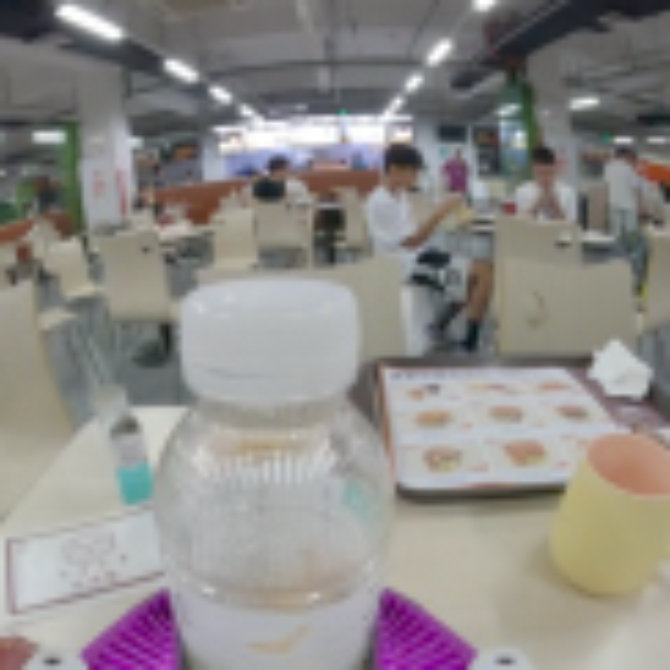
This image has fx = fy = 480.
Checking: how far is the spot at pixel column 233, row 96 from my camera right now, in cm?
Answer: About 736.1 cm
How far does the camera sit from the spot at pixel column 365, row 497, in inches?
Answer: About 3.6 in
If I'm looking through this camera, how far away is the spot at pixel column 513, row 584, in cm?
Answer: About 29.2 cm
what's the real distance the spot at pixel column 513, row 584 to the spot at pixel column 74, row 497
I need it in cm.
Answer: About 40.2 cm
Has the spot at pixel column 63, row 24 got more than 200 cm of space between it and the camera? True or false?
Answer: True
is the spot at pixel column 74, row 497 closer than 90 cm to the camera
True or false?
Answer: True
